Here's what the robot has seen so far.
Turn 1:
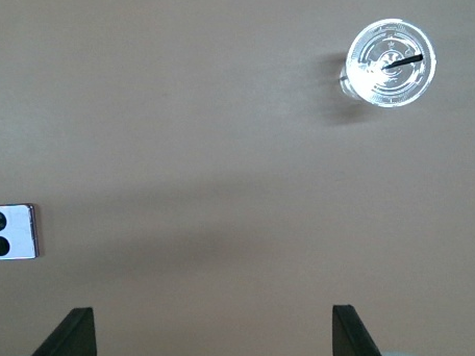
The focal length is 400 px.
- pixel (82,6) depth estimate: 59 cm
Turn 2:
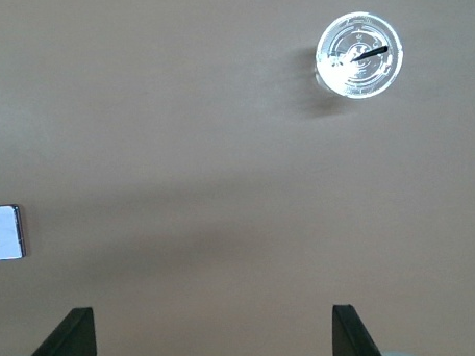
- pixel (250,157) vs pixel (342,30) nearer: pixel (342,30)
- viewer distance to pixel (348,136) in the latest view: 60 cm
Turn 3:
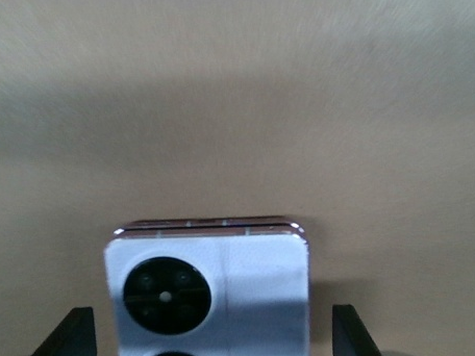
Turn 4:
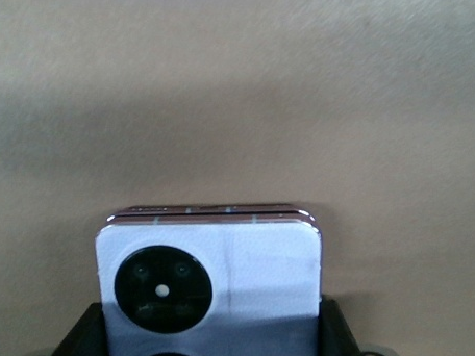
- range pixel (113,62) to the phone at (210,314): 9 cm
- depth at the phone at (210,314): 13 cm
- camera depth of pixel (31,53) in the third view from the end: 61 cm
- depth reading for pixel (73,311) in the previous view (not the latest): 14 cm
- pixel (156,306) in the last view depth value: 13 cm
